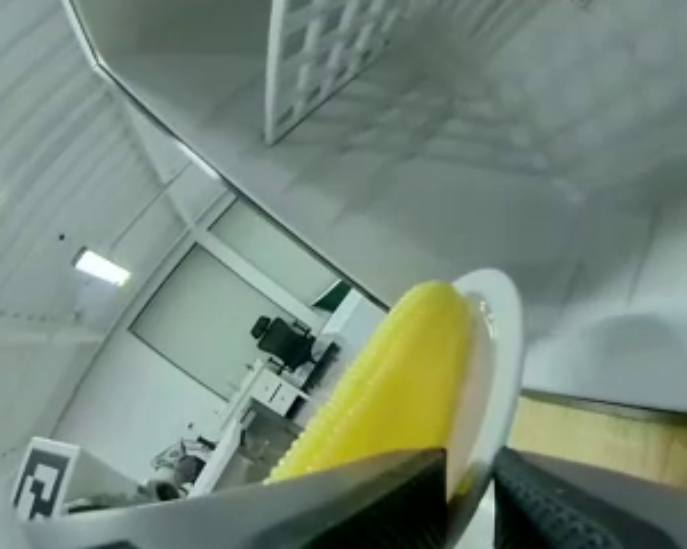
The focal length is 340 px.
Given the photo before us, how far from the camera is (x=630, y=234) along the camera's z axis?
19.6cm

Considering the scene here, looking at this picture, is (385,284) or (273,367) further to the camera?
(273,367)

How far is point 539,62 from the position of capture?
0.224m

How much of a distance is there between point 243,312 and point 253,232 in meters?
1.191

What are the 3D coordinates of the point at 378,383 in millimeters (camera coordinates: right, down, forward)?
(12, 40, 124)

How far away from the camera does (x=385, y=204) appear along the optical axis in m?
0.268

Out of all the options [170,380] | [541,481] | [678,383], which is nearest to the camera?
[541,481]

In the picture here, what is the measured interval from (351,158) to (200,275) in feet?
17.918

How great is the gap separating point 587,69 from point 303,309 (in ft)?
17.425

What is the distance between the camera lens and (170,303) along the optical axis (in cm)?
519.8

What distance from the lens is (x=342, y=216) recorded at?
262 millimetres

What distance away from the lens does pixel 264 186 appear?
257mm

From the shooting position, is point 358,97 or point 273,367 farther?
point 273,367

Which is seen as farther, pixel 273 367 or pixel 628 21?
pixel 273 367

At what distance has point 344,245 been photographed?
10.21 inches

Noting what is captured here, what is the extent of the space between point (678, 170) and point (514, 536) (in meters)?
0.283

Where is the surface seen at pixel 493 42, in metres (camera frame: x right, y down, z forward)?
(0.109, -0.197, 0.240)

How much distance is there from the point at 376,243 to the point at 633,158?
22.9 cm

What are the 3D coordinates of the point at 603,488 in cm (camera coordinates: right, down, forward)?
(5.9, 5.4, 5.9)

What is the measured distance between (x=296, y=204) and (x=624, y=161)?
0.272m

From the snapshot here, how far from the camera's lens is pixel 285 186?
25.8 centimetres

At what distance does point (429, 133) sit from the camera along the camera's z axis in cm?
28.4

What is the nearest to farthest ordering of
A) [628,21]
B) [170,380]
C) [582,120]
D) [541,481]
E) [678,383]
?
[541,481] → [678,383] → [628,21] → [582,120] → [170,380]
